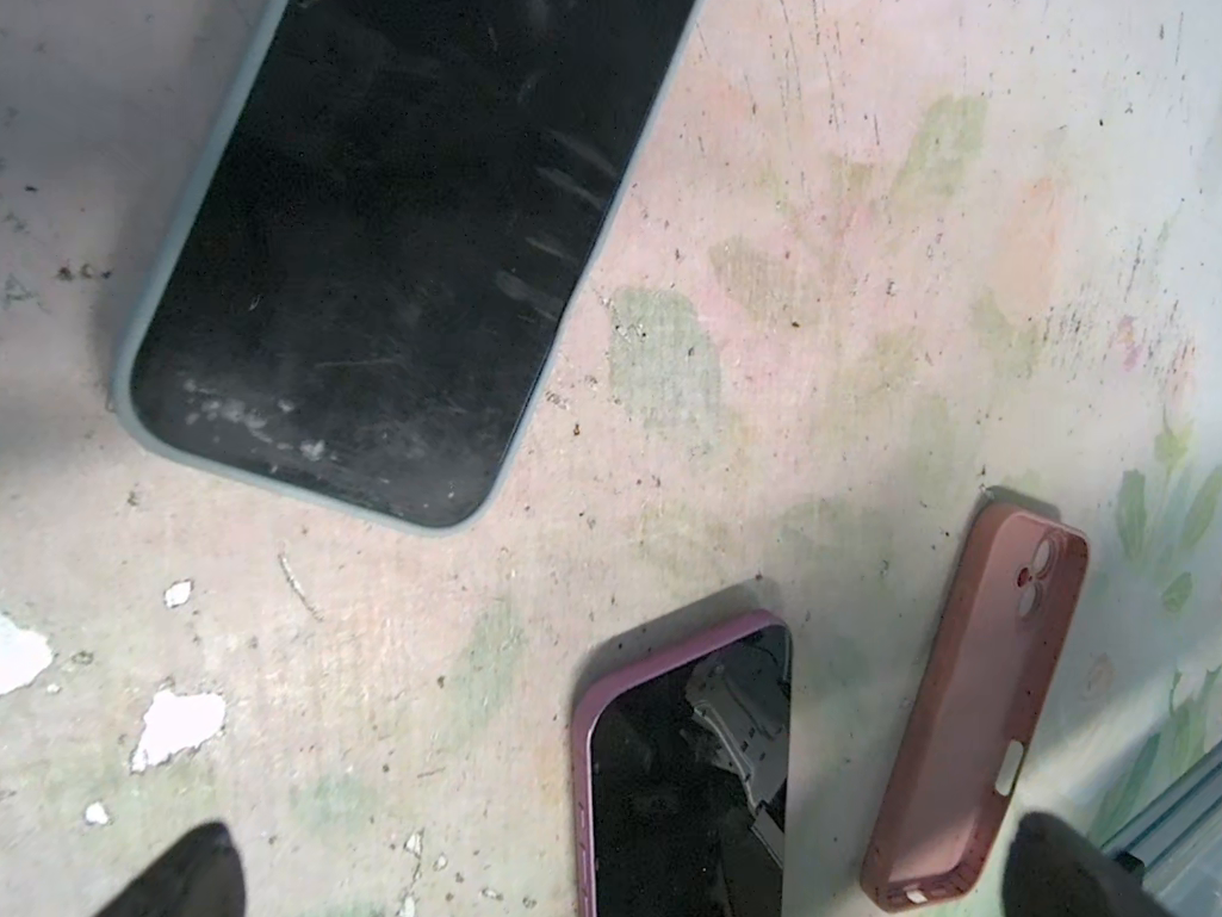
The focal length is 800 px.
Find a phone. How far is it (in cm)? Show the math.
Location: (405, 186)
Edges: (269, 3), (632, 157)
Size in the image = sqrt((632 - 269)^2 + (157 - 3)^2) = 394 px
Actual size ≈ 7.4 cm
Depth = focal length * actual size / size in the image = 800 * 7.4 / 394 = 15.0 cm
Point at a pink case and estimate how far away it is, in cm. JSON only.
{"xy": [748, 624], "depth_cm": 22.5}
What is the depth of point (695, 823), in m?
0.23
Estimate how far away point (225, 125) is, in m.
0.13
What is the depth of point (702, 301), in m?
0.20
